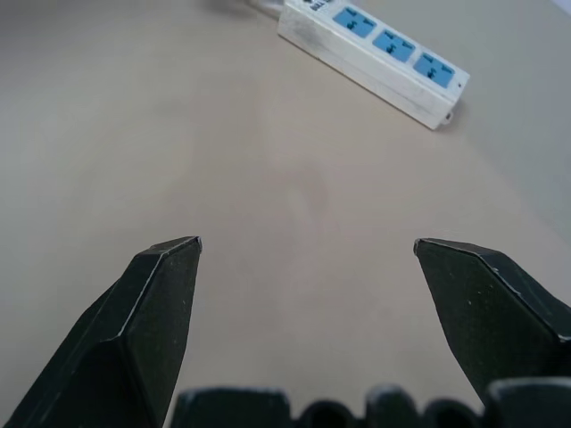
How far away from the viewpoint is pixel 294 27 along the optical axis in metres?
0.312

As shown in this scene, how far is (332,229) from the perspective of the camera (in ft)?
0.805

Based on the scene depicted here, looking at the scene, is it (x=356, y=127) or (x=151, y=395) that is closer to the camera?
(x=151, y=395)

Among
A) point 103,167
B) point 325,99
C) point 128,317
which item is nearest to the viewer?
point 128,317

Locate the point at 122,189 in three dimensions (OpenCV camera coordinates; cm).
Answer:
(-9.8, -1.5, 21.9)

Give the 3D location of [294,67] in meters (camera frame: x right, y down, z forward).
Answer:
(0.013, -0.133, 0.321)

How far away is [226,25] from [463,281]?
12.60 inches

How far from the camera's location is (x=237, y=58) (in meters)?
0.307

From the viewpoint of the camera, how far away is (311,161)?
27.2 centimetres

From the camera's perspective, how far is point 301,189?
25.7cm

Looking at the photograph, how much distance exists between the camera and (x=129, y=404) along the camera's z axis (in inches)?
2.51

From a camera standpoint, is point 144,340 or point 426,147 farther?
point 426,147

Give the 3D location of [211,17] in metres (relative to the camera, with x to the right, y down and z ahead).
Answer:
(-0.064, -0.179, 0.321)

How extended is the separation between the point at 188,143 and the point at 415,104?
0.197 metres

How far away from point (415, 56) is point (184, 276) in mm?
308

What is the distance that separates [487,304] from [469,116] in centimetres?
33.1

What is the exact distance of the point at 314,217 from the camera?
0.248 metres

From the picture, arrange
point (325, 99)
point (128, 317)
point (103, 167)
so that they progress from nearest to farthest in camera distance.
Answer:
1. point (128, 317)
2. point (103, 167)
3. point (325, 99)

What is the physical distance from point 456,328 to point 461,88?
0.948 ft

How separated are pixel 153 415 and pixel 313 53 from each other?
12.53 inches

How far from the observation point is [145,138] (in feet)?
0.793

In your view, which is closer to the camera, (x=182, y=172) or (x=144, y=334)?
(x=144, y=334)

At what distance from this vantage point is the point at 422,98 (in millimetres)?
301
